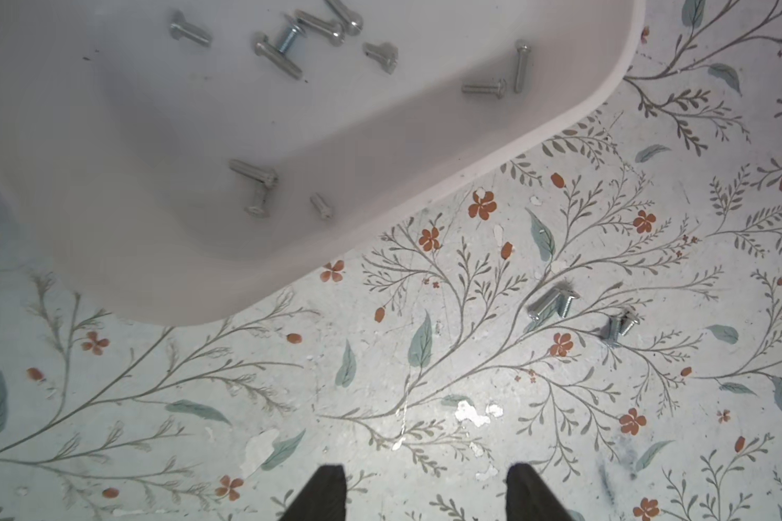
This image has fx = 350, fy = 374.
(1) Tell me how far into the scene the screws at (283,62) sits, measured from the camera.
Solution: roughly 18 cm
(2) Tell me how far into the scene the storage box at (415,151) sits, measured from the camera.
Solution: roughly 20 cm
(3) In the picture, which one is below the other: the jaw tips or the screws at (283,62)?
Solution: the jaw tips
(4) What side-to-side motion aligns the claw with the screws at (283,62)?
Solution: left by 8 cm
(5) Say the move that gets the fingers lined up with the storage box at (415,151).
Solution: left by 1 cm; up by 6 cm
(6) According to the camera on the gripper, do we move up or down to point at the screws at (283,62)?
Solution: up
